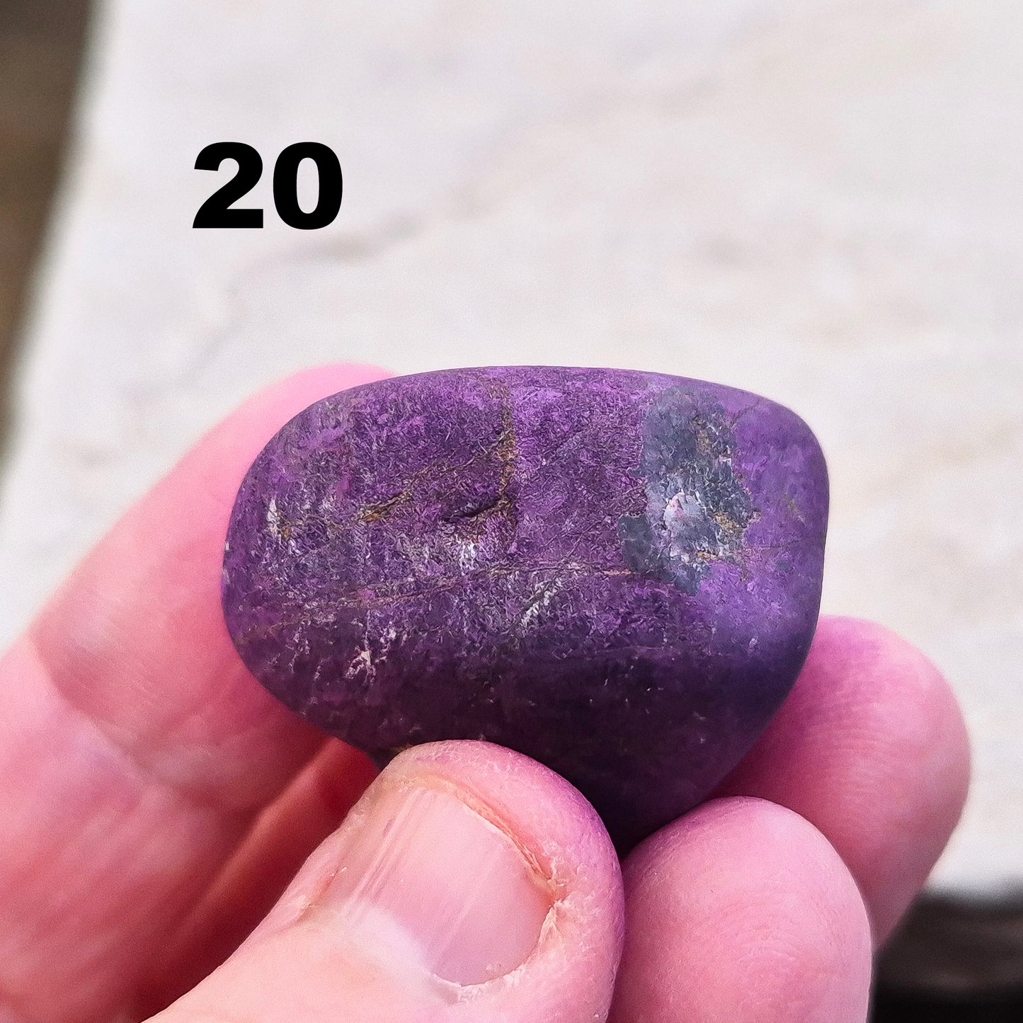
Checking: how far is point (202, 597) from my camera right now? Answer in inches. Number only.
Answer: 5.2
Depth estimate for the purple tumbled stone at (538, 572), please. Answer in inches. Number only.
Answer: 4.4
Please tell me the depth of point (885, 810) as seen from the camera. Answer in inches. Number only.
Answer: 5.1
In this picture, how far from the camera is point (733, 561)? Answer in inches. Number only.
Answer: 4.5
So is point (649, 440) further from the camera than 7.8 in, would you say?
Answer: no
